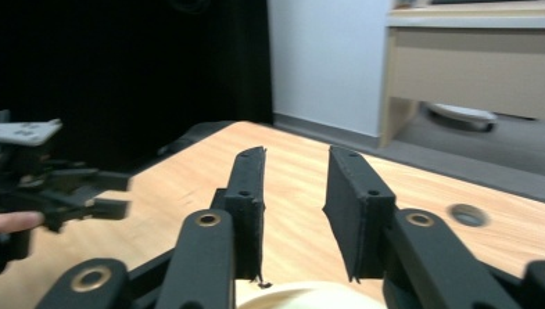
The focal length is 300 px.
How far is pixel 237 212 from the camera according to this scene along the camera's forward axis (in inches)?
2.93

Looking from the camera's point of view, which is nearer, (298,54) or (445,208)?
(445,208)

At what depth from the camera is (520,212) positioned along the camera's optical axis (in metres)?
0.432

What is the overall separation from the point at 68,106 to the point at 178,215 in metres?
1.137

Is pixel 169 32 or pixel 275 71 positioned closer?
pixel 169 32

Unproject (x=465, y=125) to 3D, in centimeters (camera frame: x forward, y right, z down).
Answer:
(185.0, 118.8, -18.0)

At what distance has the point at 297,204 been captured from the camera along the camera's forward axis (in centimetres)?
49.4

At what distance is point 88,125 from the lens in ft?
4.560

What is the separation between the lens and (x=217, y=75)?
1846 millimetres

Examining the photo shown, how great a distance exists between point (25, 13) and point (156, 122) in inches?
27.67

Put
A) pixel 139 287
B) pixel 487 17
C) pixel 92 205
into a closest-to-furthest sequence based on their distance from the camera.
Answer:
1. pixel 139 287
2. pixel 92 205
3. pixel 487 17

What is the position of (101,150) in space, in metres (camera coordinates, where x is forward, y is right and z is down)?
(1.472, -0.839, -0.021)

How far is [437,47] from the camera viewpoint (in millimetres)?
1330

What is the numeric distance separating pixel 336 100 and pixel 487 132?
0.899 metres

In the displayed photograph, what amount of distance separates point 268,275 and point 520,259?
30.8 cm

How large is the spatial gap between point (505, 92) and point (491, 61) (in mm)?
141

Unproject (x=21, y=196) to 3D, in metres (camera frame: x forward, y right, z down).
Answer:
(0.297, -0.250, 0.041)

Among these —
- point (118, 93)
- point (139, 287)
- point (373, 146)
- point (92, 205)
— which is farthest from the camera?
point (373, 146)

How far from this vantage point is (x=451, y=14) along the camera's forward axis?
1248 millimetres

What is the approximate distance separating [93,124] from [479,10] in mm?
1757

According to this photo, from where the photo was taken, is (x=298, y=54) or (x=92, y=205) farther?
(x=298, y=54)

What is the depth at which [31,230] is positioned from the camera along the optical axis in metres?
0.314

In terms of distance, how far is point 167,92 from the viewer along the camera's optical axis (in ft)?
5.398
